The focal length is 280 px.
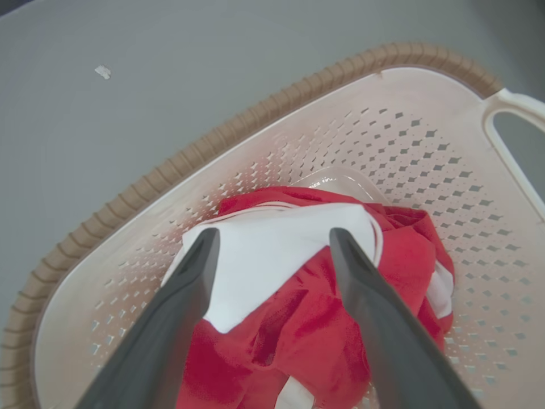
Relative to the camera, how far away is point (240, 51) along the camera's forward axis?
299mm

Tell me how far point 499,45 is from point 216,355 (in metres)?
0.482

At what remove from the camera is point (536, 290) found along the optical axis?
0.165m

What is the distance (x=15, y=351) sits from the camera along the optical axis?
11.8 centimetres

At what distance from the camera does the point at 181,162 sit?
131 mm

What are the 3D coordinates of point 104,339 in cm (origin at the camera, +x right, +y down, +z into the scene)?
(-10.5, 8.5, 17.7)

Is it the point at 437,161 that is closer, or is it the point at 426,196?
the point at 437,161

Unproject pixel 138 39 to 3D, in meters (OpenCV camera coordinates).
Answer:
(-0.140, -0.173, 0.287)

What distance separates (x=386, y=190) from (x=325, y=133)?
0.091 meters

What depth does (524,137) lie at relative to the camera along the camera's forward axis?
0.329 meters

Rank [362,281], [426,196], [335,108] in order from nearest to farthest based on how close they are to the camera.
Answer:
1. [362,281]
2. [335,108]
3. [426,196]

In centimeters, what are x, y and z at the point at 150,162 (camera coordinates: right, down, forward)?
(-11.9, -4.1, 27.4)

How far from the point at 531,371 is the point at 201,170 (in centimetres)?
22.3

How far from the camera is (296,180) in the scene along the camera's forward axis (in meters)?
0.255

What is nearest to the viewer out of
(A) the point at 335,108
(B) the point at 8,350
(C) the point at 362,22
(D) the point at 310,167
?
(B) the point at 8,350

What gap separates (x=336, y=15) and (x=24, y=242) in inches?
15.79

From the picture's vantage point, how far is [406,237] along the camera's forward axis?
0.649 feet

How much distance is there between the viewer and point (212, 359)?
17.7 centimetres

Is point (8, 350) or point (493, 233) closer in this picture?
point (8, 350)

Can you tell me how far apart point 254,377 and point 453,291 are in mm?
172

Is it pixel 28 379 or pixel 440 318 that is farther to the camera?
pixel 440 318

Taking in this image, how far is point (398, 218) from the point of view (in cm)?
23.4

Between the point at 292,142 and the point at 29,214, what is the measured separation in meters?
0.251
